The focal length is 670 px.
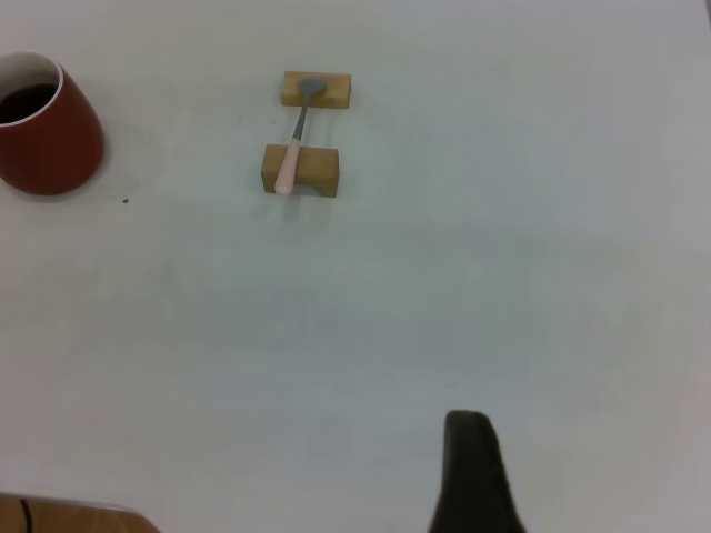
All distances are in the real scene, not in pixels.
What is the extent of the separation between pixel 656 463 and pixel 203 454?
30.8cm

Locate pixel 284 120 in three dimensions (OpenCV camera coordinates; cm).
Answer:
(-5.8, -13.6, 60.4)

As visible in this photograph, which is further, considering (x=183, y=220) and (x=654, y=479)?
(x=183, y=220)

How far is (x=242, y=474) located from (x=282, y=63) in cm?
37.7

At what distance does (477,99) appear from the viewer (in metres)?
0.62

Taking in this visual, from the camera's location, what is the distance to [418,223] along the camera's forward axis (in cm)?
55.5

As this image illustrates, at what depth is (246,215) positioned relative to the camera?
1.826ft

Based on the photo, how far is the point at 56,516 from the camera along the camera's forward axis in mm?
440

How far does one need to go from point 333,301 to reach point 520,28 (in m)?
0.35

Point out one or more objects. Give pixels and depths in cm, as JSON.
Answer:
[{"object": "spoon", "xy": [293, 146], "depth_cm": 55.5}, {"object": "cup", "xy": [44, 138], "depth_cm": 52.0}]

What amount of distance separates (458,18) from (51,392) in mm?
497

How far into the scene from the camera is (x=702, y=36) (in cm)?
66.3

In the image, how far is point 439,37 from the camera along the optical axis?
65.6 centimetres

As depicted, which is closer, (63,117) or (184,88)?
(63,117)

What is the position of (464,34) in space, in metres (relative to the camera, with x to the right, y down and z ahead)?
(0.111, -0.230, 0.657)

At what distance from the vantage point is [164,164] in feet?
1.90

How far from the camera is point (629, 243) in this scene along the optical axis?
1.798 ft
